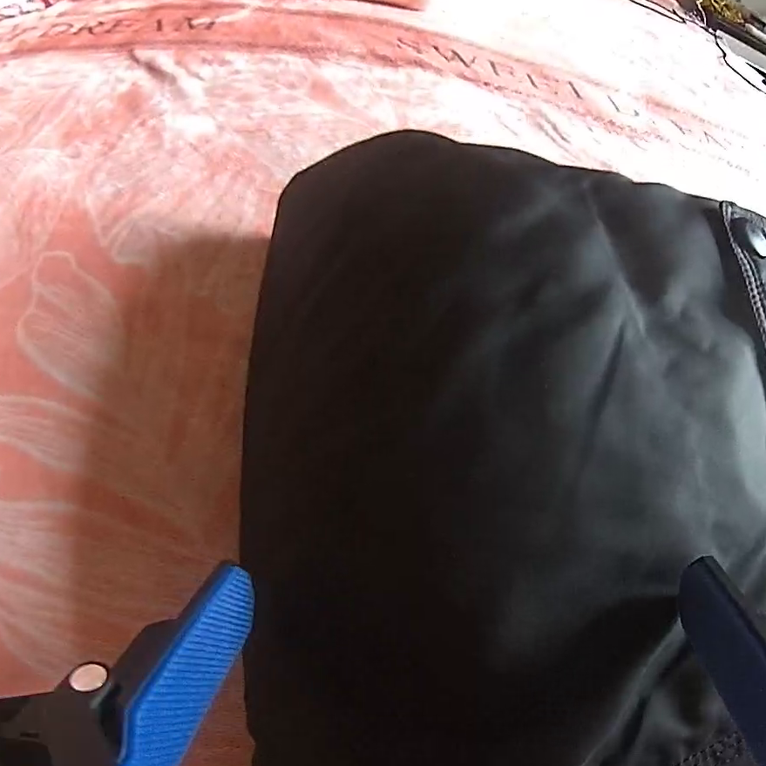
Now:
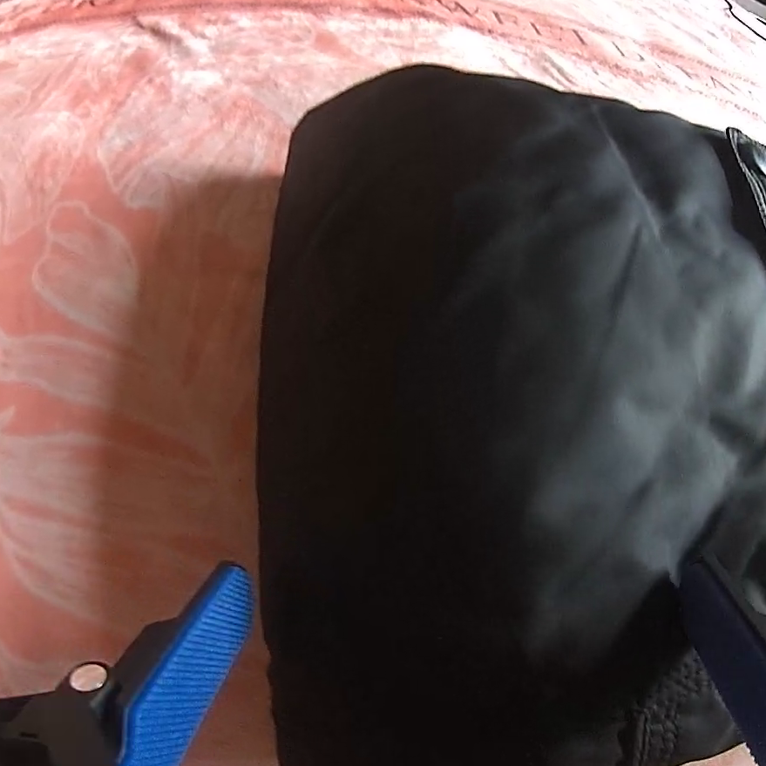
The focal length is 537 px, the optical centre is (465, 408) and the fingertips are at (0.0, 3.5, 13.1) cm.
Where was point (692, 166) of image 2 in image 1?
[683, 247]
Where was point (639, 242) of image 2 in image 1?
[623, 341]
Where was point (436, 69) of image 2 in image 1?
[426, 136]
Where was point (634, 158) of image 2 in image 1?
[623, 243]
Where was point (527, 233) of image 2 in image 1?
[508, 333]
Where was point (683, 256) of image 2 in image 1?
[670, 352]
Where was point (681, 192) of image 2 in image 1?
[670, 278]
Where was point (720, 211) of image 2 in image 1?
[711, 295]
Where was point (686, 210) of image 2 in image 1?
[673, 300]
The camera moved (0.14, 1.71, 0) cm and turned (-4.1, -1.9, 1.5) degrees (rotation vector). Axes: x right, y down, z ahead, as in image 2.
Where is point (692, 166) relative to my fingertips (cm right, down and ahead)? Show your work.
In image 1: (683, 247)
Lens distortion: too large to triangulate
Estimated depth ~ 15.8 cm
Right of the camera ~ 7.8 cm
Down from the camera ~ -8.3 cm
Offset = (right, down, depth) - fingertips = (7.8, -8.3, 15.8) - (0.0, 3.5, 13.1) = (7.8, -11.8, 2.7) cm
Between the fingers? no
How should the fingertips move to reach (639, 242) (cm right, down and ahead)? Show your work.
In image 1: (623, 341)
Lens distortion: too large to triangulate
Estimated depth ~ 14.1 cm
Right of the camera ~ 4.9 cm
Down from the camera ~ -4.7 cm
Offset = (right, down, depth) - fingertips = (4.9, -4.7, 14.1) - (0.0, 3.5, 13.1) = (4.9, -8.2, 1.0) cm
Between the fingers? no
